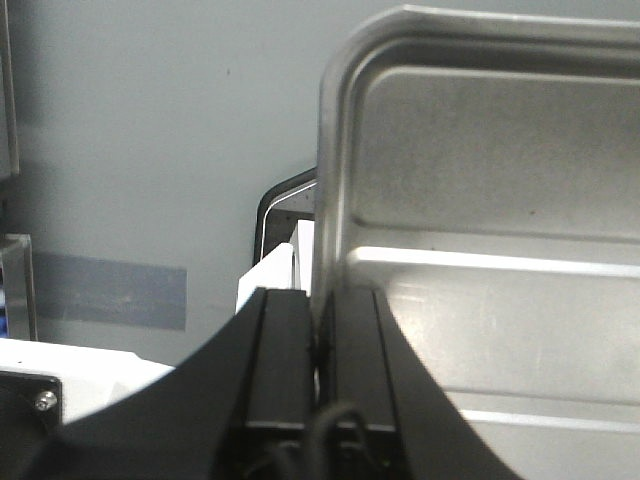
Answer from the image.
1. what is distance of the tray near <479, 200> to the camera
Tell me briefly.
Roughly 117 millimeters from the viewpoint.
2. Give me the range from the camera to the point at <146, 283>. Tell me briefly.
1026 millimeters, roughly.
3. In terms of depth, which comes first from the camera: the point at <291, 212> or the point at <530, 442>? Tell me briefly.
The point at <530, 442>, it seems.
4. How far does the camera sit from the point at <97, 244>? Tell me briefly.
Around 1024 millimeters.
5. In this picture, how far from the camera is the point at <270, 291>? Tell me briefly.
The point at <270, 291> sits about 119 millimeters away.
